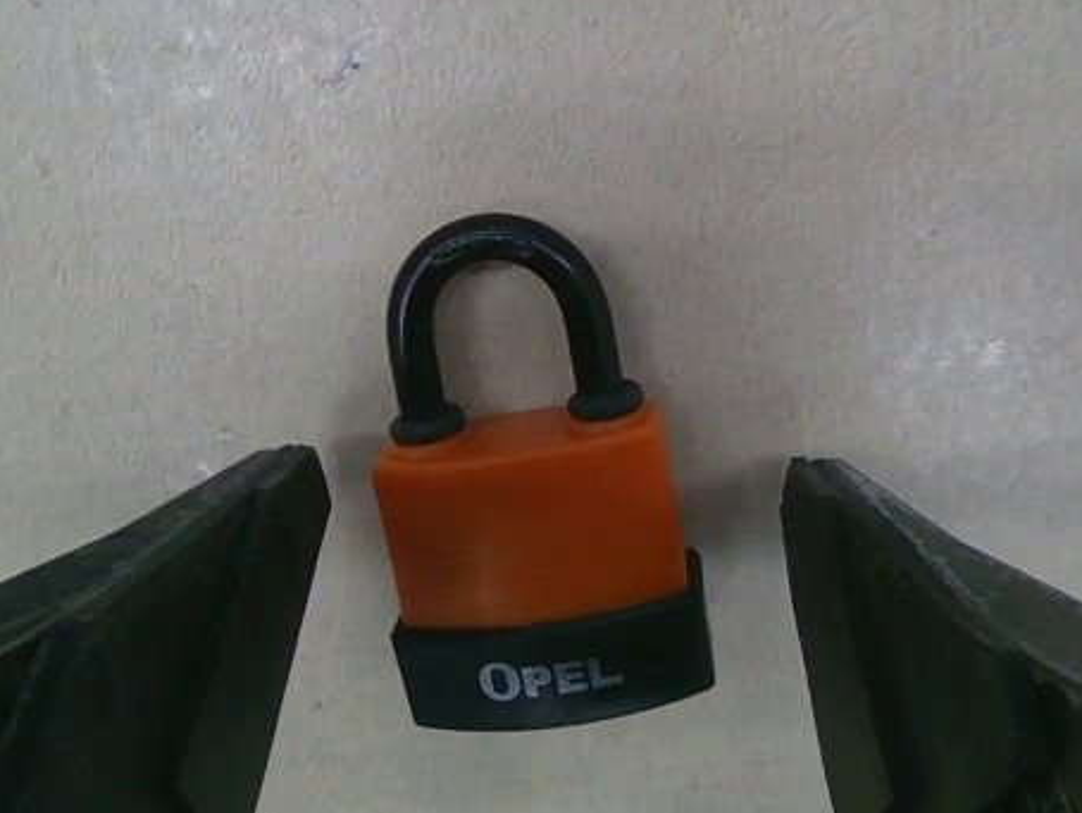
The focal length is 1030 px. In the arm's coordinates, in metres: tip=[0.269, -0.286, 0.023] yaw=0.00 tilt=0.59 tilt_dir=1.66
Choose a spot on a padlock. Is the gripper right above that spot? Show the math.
Padlock: at (549, 632)
Spot straight below the gripper: (549, 475)
Error right in the image ≈ 0.001 m
Error up in the image ≈ -0.019 m
Image right, in the arm's axes = (cos(yaw), sin(yaw)) = (cos(0.00), sin(0.00)) = (1.000, 0.000)
Image up, in the arm's axes = (-sin(yaw), cos(yaw)) = (0.000, 1.000)
Move = error right × image right + error up × image up = 0.001 × (1.000, 0.000) + (-0.019) × (0.000, 1.000) = (0.001, -0.019) m
Goal = tip + move = (0.269, -0.286) + (0.001, -0.019) = (0.270, -0.305) m
Length of the move = √(0.001² + (-0.019)²) = 0.019 m
Lined up (within 0.02 m)? 0.019 < 0.02, so yes
